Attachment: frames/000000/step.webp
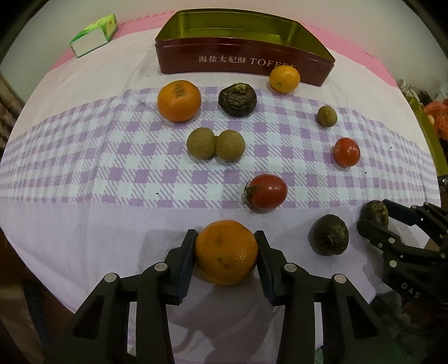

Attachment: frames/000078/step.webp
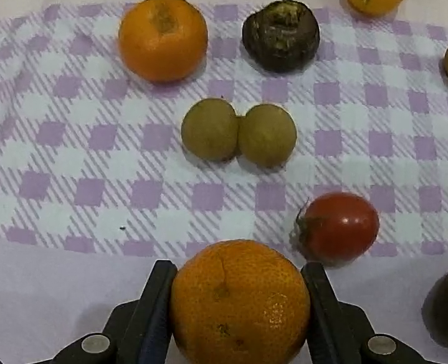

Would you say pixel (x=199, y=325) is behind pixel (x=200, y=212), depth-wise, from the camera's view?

Nope

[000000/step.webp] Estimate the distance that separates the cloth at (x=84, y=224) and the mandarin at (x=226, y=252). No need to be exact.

5 inches

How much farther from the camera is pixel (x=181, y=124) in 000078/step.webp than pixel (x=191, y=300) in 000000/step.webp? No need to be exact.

2 inches

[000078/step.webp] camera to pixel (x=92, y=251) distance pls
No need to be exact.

6 inches

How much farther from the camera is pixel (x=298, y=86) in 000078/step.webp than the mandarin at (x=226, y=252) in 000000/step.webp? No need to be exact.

4 inches

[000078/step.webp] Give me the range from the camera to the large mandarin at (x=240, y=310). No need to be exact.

4 inches

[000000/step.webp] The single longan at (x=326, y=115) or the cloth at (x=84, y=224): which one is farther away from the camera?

The single longan

